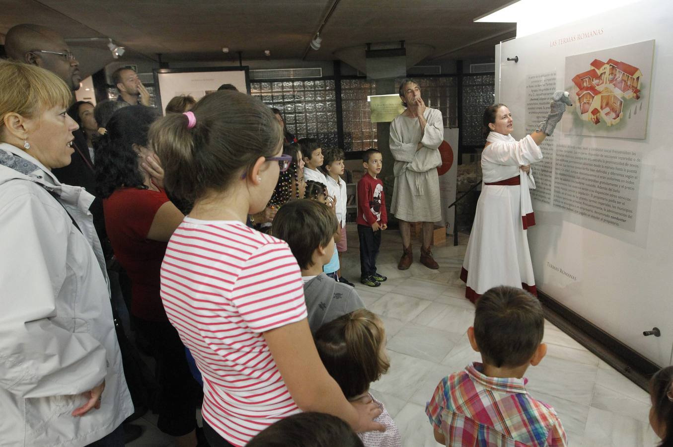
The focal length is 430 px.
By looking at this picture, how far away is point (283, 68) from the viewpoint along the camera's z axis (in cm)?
783

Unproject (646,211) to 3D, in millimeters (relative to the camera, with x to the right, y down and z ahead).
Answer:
(1735, -68, 2402)

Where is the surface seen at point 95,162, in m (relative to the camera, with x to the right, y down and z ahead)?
(-0.93, -0.24, 1.66)

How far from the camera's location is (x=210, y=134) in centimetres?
86

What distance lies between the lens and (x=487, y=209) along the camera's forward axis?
350 cm

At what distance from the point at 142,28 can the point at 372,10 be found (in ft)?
7.16

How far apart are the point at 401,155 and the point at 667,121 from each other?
2.64m

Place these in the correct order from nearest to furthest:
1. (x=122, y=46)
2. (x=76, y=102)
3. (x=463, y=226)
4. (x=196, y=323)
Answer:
(x=196, y=323) < (x=76, y=102) < (x=122, y=46) < (x=463, y=226)

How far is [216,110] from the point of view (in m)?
0.86

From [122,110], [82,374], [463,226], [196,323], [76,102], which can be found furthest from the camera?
[463,226]

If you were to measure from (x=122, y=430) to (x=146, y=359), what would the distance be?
176cm

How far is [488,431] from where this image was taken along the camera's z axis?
1.22 metres

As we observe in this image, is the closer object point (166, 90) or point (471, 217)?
point (166, 90)

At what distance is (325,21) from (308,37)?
925 millimetres

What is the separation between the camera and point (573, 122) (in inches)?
117

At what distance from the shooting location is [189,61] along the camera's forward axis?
269 inches

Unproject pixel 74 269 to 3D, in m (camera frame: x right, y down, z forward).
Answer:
(-0.70, 0.12, 1.14)

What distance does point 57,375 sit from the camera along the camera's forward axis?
1.06 meters

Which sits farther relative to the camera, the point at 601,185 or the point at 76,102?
the point at 76,102

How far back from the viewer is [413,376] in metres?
2.66

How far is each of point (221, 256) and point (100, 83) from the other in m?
4.10

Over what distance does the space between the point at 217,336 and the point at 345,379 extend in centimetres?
55

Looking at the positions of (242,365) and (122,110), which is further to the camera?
(122,110)
